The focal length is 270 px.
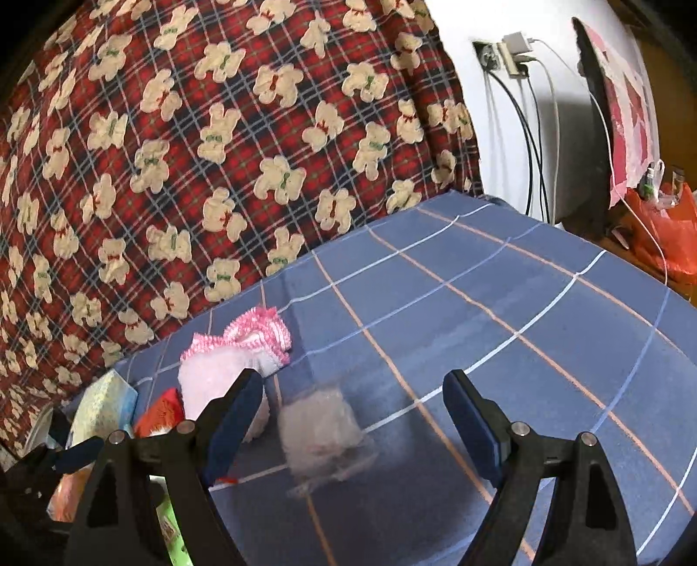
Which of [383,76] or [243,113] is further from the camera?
[383,76]

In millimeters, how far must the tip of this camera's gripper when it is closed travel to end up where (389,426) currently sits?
55

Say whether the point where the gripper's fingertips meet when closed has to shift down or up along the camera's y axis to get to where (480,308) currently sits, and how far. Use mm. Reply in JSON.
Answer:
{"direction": "up", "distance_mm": 29}

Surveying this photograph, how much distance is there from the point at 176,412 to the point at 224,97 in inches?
14.77

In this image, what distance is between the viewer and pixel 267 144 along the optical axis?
0.305 meters

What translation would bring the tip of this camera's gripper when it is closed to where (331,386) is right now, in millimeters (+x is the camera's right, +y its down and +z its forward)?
(-17, 29, 66)

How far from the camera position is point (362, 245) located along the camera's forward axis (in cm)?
36.6

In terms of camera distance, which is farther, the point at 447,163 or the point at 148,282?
the point at 447,163

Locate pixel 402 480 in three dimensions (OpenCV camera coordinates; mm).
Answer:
(28, 101, 123)

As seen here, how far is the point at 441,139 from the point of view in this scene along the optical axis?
14.26 inches

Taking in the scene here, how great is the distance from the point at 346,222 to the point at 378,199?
0.063 metres

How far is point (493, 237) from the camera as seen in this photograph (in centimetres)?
27.2

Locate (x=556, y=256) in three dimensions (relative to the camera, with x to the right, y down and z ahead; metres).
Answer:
(0.206, -0.044, 0.210)

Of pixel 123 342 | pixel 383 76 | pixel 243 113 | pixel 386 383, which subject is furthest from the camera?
pixel 123 342

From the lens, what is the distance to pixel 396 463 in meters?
0.133

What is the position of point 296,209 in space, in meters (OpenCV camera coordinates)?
(-0.081, -0.131, 0.366)

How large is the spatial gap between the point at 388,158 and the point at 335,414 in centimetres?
37.0

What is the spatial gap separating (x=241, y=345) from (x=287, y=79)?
0.337 m

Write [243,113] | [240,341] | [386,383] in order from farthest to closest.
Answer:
[243,113] > [240,341] > [386,383]

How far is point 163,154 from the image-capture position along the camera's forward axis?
25.1 cm

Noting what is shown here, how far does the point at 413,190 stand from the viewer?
16.34 inches

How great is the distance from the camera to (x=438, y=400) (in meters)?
0.157

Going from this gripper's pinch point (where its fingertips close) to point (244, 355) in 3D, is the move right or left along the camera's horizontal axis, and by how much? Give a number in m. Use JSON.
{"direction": "left", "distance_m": 0.078}

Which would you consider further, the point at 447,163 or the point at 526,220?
the point at 447,163

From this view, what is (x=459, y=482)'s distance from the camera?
0.363 ft

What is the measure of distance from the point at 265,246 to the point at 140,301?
0.740 feet

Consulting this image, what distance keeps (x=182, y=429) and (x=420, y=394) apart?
142 millimetres
